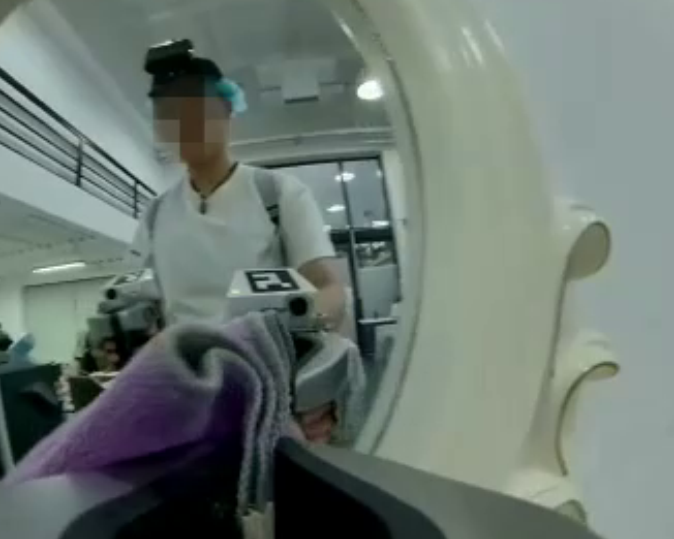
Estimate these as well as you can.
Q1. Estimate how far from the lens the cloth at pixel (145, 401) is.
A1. 0.070 metres.

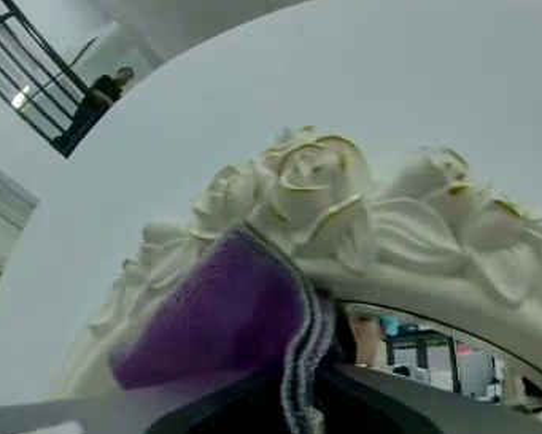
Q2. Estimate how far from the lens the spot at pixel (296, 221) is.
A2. 0.109 metres.

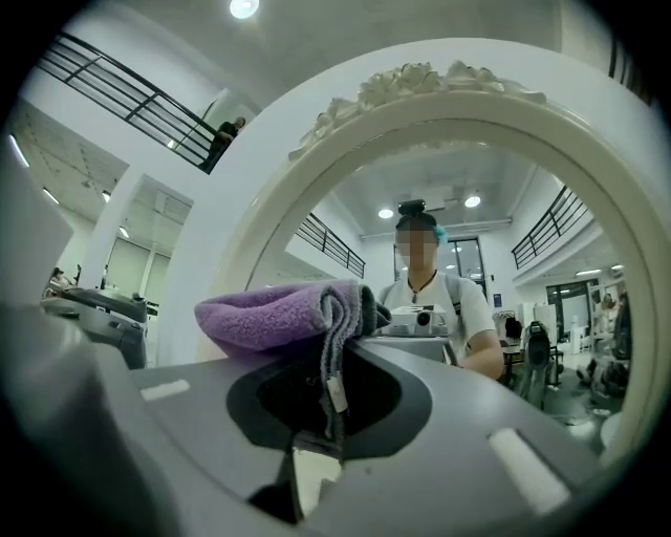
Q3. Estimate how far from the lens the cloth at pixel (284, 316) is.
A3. 0.080 metres.

